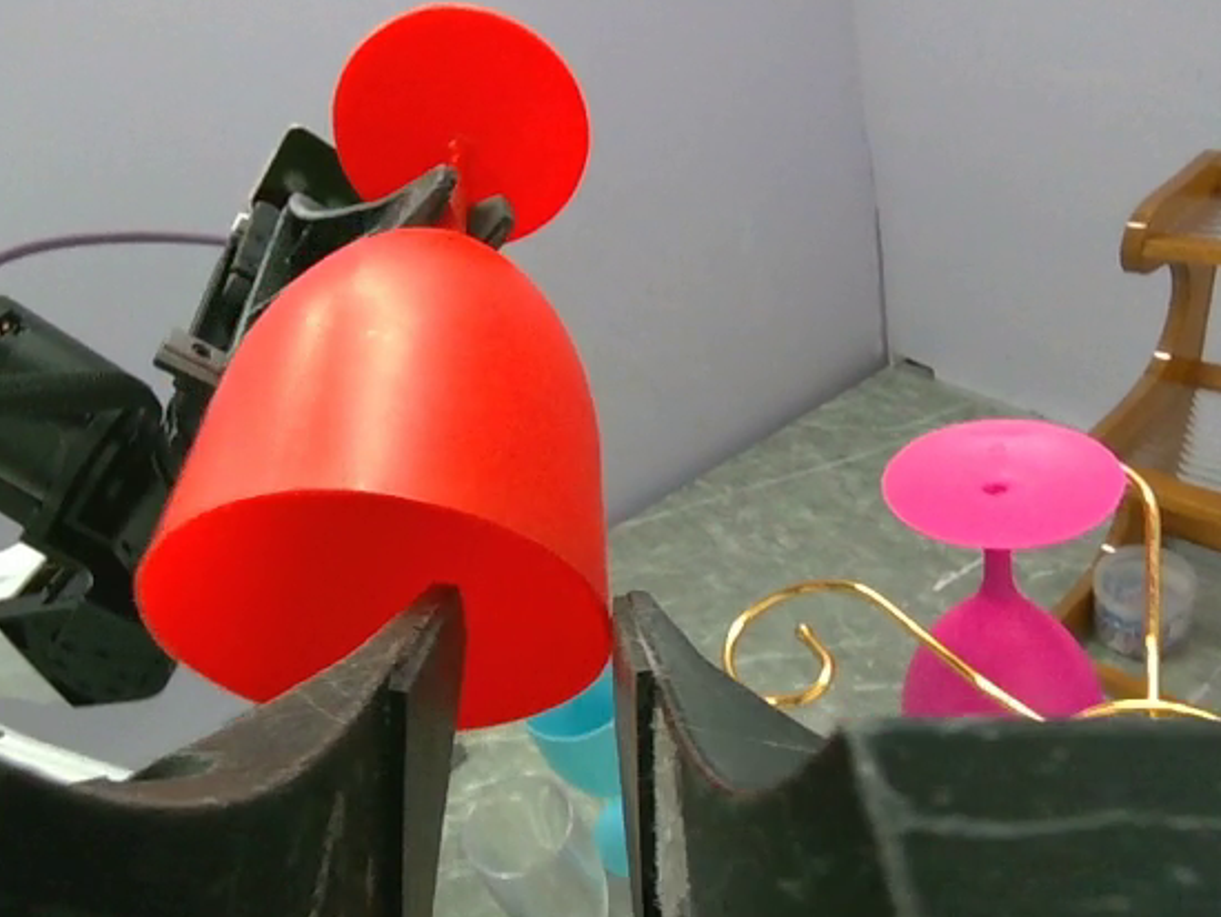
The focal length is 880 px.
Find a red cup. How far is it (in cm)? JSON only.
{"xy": [400, 438], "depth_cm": 13.0}
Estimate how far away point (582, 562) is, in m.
0.14
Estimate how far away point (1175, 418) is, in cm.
58.8
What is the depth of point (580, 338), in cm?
80.6
